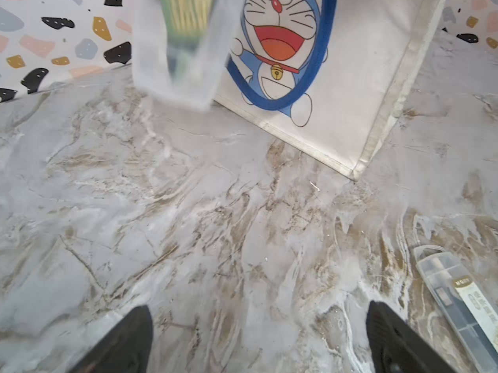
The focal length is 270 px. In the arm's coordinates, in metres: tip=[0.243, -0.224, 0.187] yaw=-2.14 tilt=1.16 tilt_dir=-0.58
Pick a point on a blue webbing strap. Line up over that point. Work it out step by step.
Blue webbing strap: at (330, 3)
Where the gripper would land: (258, 369)
Offset right in the image ~ 0.058 m
Offset up in the image ~ 0.219 m
Image right, in the arm's axes = (cos(yaw), sin(yaw)) = (cos(-2.14), sin(-2.14)) = (-0.539, -0.842)
Image up, in the arm's axes = (-sin(yaw), cos(yaw)) = (0.842, -0.539)
Move = offset right * image right + offset up * image up = 0.058 * (-0.539, -0.842) + 0.219 * (0.842, -0.539) = (0.153, -0.167) m
New position = tip + move = (0.243, -0.224) + (0.153, -0.167) = (0.396, -0.391) m
Distance to move = sqrt(0.153**2 + (-0.167)**2) = 0.226 m
Lined up already (within 0.02 m)? 0.226 >= 0.02, so no
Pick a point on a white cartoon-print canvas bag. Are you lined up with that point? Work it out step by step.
White cartoon-print canvas bag: at (359, 45)
Where the gripper would land: (258, 369)
Offset right in the image ~ 0.093 m
Offset up in the image ~ 0.219 m
Image right, in the arm's axes = (cos(yaw), sin(yaw)) = (cos(-2.14), sin(-2.14)) = (-0.539, -0.842)
Image up, in the arm's axes = (-sin(yaw), cos(yaw)) = (0.842, -0.539)
Move = offset right * image right + offset up * image up = 0.093 * (-0.539, -0.842) + 0.219 * (0.842, -0.539) = (0.134, -0.196) m
New position = tip + move = (0.243, -0.224) + (0.134, -0.196) = (0.377, -0.420) m
Distance to move = sqrt(0.134**2 + (-0.196)**2) = 0.237 m
Lined up (within 0.02 m)? 0.237 >= 0.02, so no
